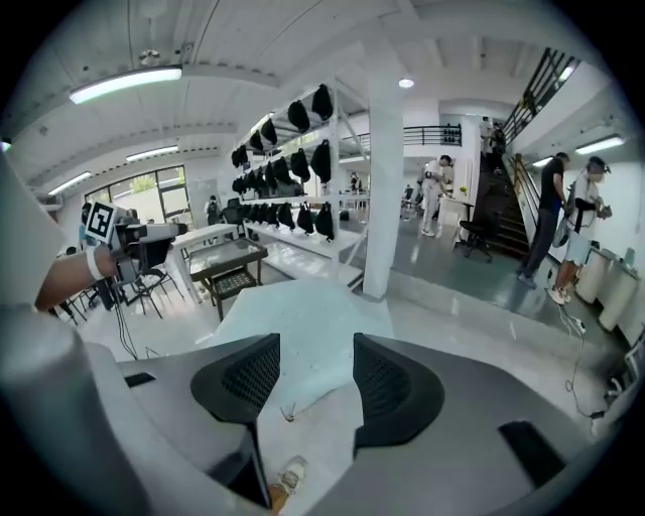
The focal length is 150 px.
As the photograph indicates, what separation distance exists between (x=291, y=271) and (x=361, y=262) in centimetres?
90.5

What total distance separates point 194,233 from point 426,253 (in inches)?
118.91

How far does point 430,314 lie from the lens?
1.23m

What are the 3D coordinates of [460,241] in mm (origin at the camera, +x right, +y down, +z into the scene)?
(2446, -319, 2123)

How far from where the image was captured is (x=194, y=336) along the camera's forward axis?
1147 mm

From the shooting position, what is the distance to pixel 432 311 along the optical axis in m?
1.27

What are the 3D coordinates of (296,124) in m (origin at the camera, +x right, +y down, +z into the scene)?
(-0.176, -1.016, 0.924)

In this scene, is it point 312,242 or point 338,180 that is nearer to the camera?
point 338,180

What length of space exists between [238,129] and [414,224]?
189.24 inches

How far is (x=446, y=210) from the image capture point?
2.21 meters

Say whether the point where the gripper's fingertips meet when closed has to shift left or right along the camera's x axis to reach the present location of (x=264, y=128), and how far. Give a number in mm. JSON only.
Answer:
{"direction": "left", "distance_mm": 509}

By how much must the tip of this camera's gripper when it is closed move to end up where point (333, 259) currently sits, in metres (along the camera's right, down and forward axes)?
(0.106, -0.053, 1.068)

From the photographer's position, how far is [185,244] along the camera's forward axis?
4.230 ft

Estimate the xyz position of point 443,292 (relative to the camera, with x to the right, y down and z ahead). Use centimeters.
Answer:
(112.4, 30.2, 115.5)

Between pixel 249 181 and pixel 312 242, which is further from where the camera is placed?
pixel 249 181

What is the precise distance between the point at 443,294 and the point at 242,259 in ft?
5.71

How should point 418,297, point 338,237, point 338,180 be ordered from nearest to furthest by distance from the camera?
point 338,180 < point 338,237 < point 418,297

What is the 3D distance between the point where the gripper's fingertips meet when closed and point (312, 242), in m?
1.32

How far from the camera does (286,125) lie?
1333 mm

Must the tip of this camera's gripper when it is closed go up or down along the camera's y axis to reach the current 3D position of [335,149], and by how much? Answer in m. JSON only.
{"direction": "up", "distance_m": 0.756}

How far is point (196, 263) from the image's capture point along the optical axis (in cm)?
100.5

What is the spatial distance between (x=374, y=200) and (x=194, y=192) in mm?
5086

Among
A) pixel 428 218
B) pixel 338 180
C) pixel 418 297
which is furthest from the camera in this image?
pixel 428 218

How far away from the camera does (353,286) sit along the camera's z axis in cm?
156.0

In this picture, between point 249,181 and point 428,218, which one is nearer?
point 249,181

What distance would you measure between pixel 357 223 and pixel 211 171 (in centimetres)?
462.0

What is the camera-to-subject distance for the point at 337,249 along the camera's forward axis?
113.1 cm
